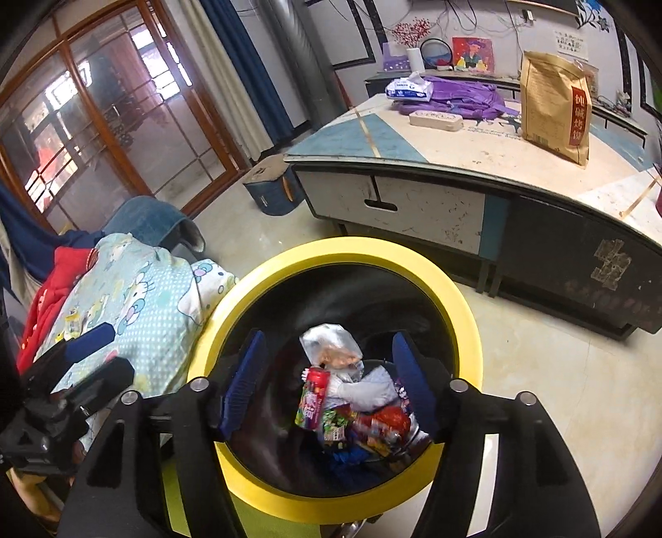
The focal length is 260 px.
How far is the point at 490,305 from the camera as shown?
64.6 centimetres

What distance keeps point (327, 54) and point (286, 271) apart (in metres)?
2.366

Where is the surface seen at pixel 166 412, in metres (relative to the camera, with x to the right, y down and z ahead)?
(-0.053, 0.046, 0.061)

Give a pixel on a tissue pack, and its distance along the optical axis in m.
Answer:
(410, 88), 0.652 m

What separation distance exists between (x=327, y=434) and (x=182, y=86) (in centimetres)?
234.9

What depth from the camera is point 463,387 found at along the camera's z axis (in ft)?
0.244

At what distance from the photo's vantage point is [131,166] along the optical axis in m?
1.316

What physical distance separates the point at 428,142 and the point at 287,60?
1918 mm

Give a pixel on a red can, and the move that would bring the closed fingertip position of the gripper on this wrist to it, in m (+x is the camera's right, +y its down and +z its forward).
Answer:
(314, 397), offset (-0.022, 0.143, 0.203)

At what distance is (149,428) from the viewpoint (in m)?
0.055

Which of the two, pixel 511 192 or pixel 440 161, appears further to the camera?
pixel 440 161

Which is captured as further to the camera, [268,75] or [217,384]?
[268,75]

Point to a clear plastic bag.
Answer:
(326, 342)

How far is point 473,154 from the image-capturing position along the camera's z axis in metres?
0.451

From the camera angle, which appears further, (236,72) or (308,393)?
(236,72)

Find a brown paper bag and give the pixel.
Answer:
(555, 108)

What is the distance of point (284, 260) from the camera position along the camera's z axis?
11.25 inches

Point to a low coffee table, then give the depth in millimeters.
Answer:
(475, 157), 442 millimeters

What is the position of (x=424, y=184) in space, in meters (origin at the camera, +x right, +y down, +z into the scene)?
(0.218, -0.199, 0.527)

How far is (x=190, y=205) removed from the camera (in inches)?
71.92

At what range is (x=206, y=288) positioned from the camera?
251mm

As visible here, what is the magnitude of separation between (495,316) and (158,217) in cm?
126.3
